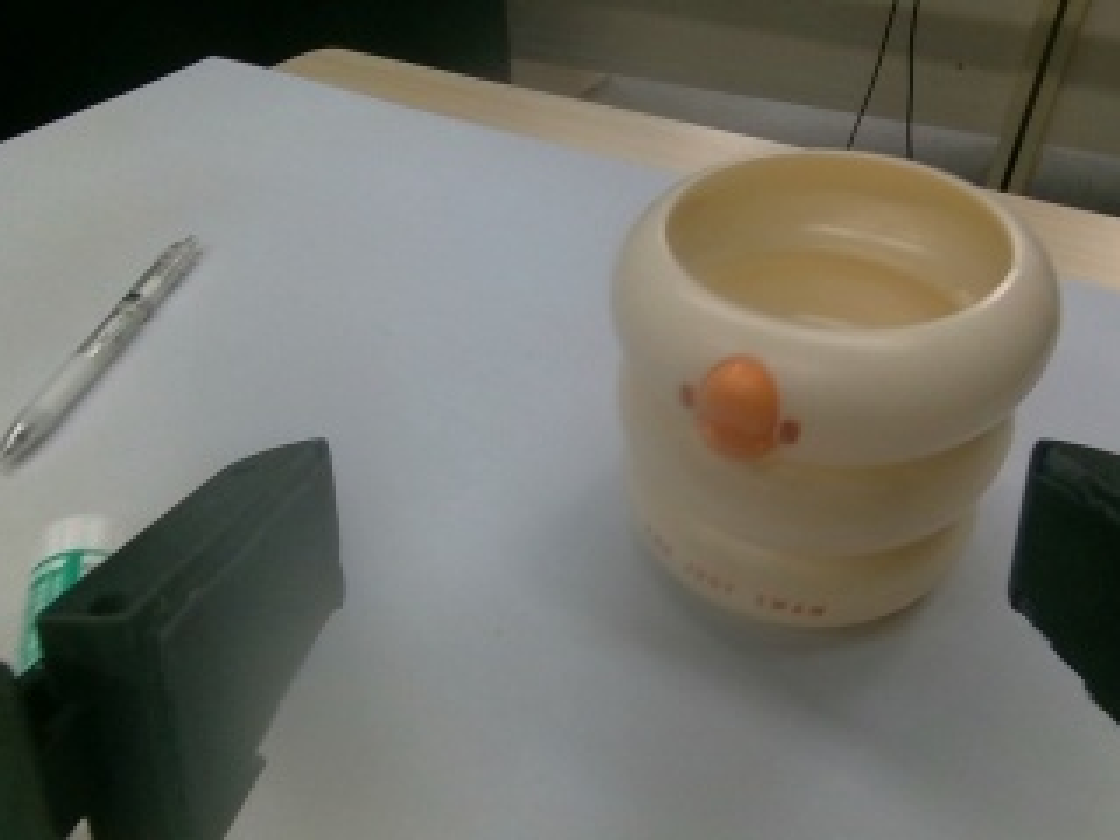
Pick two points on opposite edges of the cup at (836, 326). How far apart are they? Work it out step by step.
Actual span ≈ 12.5 cm
Edges: (836, 152), (836, 624)
Span in the image = 624 − 152 = 472 px
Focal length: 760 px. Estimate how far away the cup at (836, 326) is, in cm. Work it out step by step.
Distance from the camera = focal length × actual span / span in the image = 760 × 12.5 / 472 = 20.1 cm
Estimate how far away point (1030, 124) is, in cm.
127.2
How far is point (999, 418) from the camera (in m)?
0.158
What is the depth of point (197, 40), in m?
0.833
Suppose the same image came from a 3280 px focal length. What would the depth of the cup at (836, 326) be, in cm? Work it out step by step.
Distance from the camera = focal length × actual span / span in the image = 3280 × 12.5 / 472 = 86.9 cm
